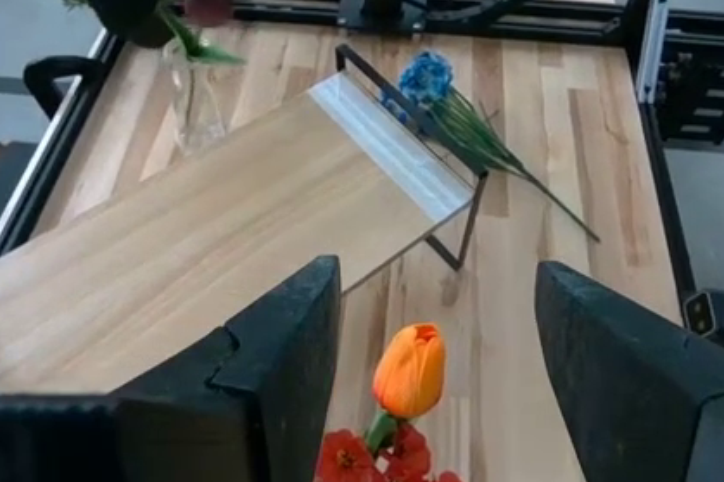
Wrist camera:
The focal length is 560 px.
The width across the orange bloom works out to 3 cm.
